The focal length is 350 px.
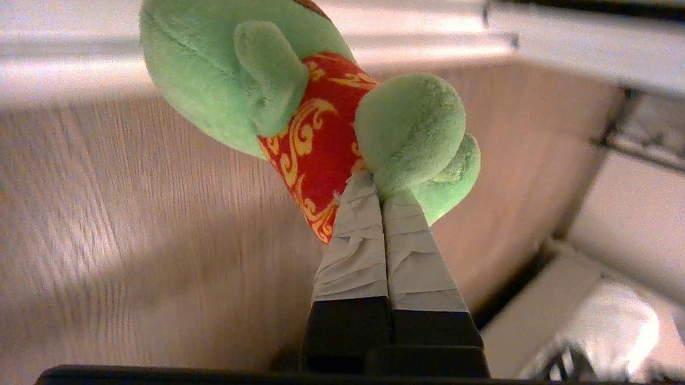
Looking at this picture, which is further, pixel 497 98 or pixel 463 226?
pixel 463 226

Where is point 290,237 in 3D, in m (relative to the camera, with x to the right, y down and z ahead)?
(-0.088, 0.065, 0.585)

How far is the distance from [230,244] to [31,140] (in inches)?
10.17

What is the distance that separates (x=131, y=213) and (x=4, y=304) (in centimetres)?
13.8

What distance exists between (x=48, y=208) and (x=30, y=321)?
12.9 cm

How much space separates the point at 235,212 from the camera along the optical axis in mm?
485

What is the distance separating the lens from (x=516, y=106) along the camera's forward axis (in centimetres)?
99.9

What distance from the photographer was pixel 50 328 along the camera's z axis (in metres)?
0.372

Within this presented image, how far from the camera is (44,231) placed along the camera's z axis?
1.096ft

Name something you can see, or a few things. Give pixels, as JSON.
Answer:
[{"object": "frog", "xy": [225, 69]}]

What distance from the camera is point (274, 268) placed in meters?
0.587

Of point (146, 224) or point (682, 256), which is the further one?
point (682, 256)

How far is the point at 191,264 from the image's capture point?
0.469 metres

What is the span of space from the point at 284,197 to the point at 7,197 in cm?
31.1

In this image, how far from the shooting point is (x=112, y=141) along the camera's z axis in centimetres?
34.5

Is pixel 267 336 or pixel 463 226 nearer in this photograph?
pixel 267 336

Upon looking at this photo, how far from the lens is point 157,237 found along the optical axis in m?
0.418

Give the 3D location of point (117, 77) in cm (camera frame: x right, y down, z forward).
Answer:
(-17.9, -9.6, 27.3)
